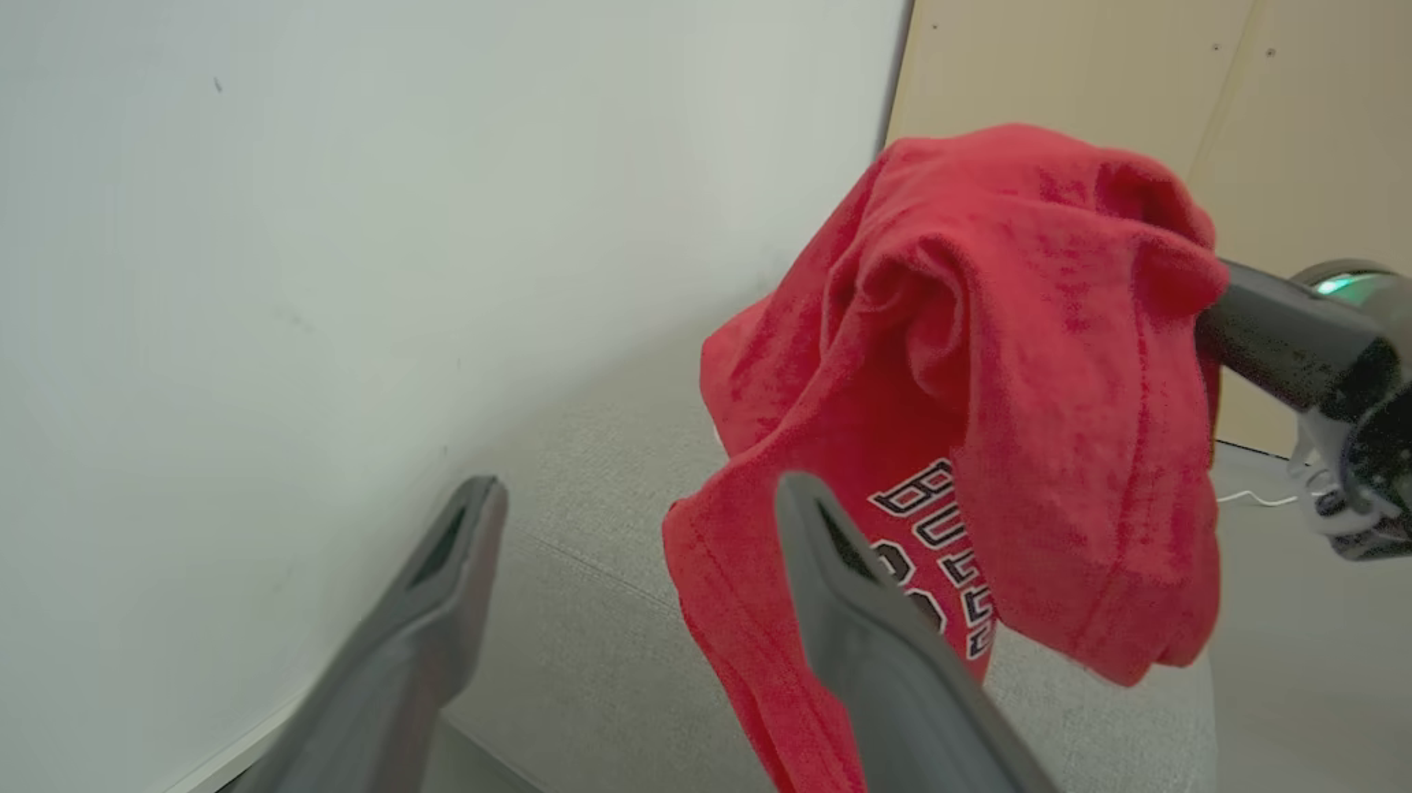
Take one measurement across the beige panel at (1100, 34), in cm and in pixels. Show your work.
Real size ~ 54.7 cm
Edge pixels: (912, 14), (1239, 49)
Apparent size = sqrt((1239 - 912)**2 + (49 - 14)**2) = 329 px
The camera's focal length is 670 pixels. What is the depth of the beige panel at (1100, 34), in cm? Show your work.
Depth = focal length * real size / apparent size = 670 * 54.7 / 329 = 111.4 cm
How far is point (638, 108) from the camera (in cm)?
79.0
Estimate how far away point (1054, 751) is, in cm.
34.7
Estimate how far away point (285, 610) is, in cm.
61.3
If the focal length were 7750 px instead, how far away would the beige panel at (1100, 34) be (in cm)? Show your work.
Depth = focal length * real size / apparent size = 7750 * 54.7 / 329 = 1288.5 cm
